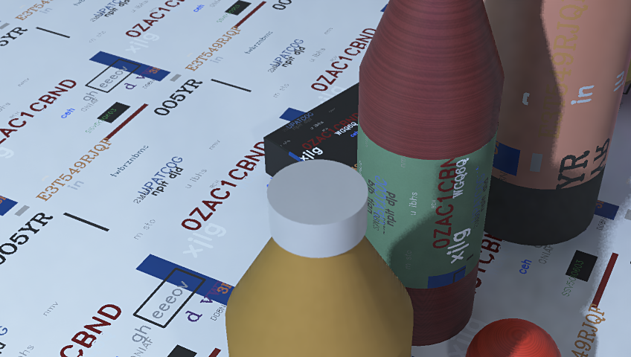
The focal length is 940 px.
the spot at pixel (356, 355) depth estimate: 28.7 cm
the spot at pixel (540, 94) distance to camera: 44.7 cm
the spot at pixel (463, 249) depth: 42.1 cm
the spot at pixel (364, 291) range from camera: 28.7 cm
